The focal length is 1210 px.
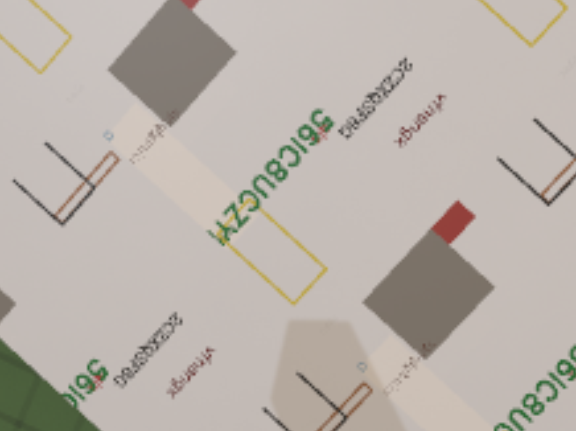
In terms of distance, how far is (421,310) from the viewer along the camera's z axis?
0.25 meters

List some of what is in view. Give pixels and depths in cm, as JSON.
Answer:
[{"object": "book", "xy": [355, 218], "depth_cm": 24.5}]

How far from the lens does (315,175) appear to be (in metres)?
0.24

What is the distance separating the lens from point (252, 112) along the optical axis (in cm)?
24.5

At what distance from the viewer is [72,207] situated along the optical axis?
252 millimetres

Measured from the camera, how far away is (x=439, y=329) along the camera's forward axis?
0.25 m

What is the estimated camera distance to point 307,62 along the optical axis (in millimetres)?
243
